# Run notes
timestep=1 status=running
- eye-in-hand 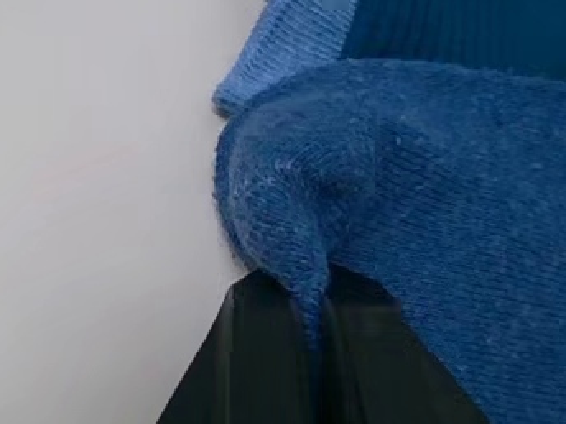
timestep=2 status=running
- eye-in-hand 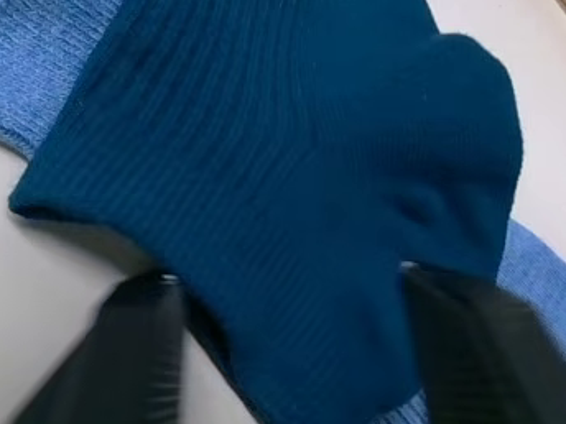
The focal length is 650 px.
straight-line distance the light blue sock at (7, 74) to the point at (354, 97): 2.6 in.
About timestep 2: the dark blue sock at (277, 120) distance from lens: 4.7 in.
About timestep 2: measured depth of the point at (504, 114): 5.6 in.
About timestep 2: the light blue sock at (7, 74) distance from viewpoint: 3.9 in.
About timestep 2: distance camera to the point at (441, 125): 5.3 in.
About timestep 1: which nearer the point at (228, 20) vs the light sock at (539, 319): The light sock at (539, 319).
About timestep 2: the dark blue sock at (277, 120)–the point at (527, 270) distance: 3.1 in.
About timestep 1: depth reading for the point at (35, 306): 3.6 in.
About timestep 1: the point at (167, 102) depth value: 4.8 in.
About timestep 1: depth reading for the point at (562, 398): 3.9 in.
